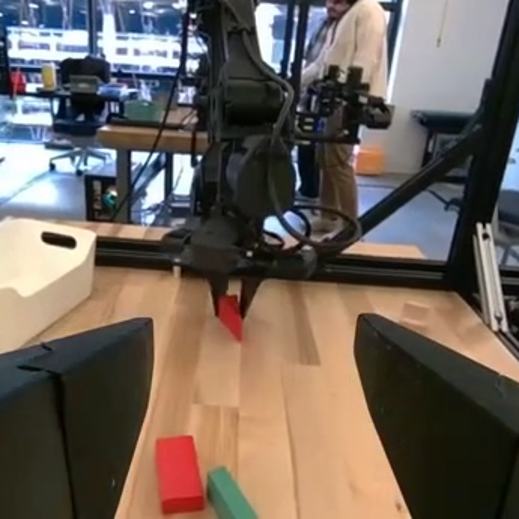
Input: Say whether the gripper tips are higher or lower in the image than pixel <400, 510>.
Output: higher
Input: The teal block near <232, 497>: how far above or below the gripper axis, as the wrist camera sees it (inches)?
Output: down: 8.5 inches
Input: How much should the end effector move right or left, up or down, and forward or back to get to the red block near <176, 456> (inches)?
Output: left: 1.4 inches, down: 8.8 inches, forward: 8.1 inches
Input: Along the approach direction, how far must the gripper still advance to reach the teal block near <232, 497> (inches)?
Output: 6.3 inches
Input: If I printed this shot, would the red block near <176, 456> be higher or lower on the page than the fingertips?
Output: lower
